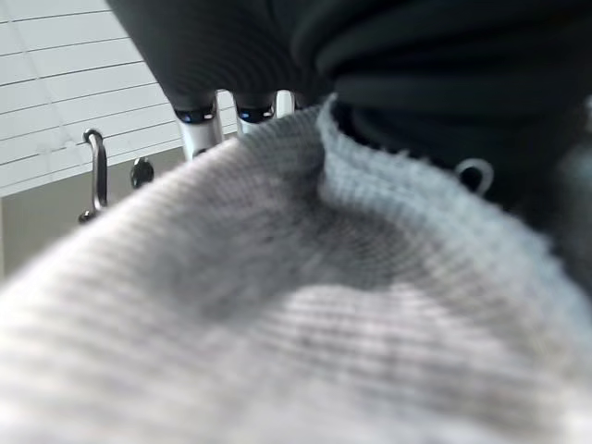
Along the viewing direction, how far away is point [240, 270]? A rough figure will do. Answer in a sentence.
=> The depth at point [240, 270] is 7 centimetres.
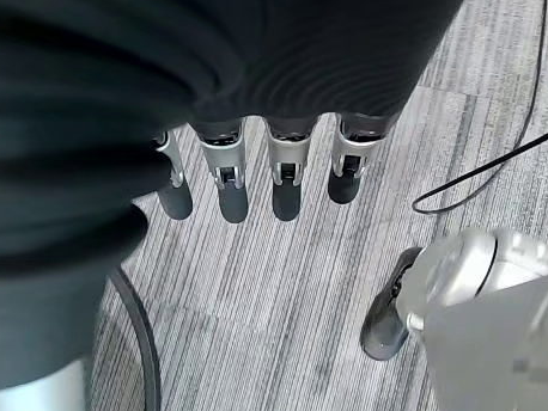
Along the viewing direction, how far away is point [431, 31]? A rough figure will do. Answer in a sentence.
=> The depth at point [431, 31] is 10 centimetres.
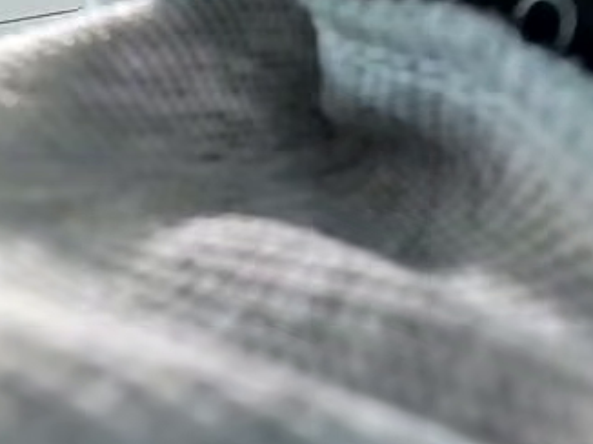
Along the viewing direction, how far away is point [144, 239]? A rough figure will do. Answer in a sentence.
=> The depth at point [144, 239] is 7 centimetres.
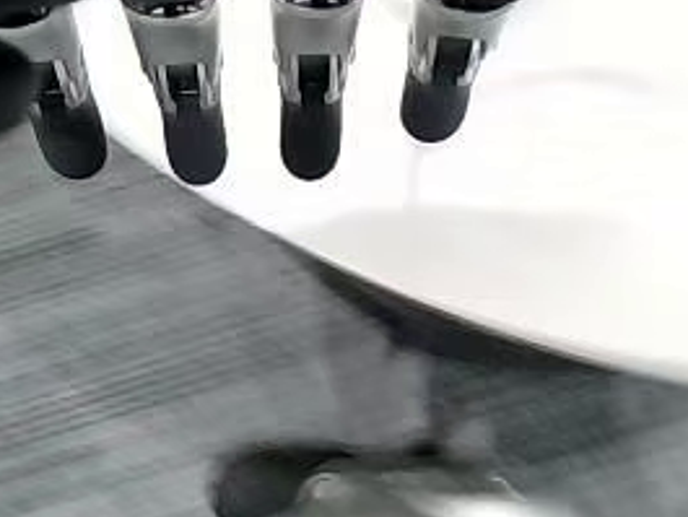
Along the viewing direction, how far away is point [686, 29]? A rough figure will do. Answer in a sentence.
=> The depth at point [686, 29] is 21 centimetres.
